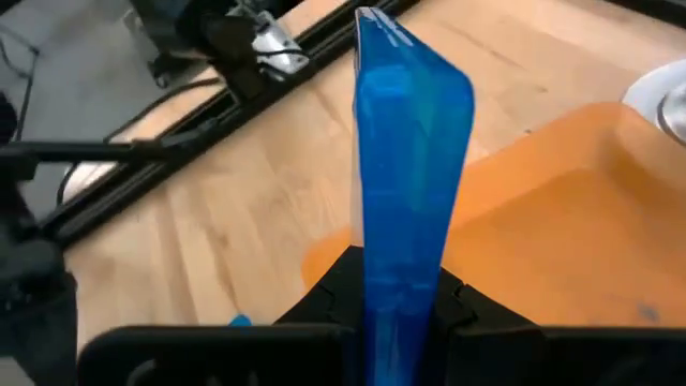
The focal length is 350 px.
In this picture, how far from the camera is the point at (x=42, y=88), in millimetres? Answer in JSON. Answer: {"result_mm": 3136}
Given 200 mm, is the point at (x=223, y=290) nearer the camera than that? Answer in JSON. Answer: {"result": false}
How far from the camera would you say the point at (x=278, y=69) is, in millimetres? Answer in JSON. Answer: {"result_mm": 465}
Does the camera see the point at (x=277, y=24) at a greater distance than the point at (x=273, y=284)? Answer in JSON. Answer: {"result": true}
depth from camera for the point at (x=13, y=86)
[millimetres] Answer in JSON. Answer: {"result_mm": 3360}
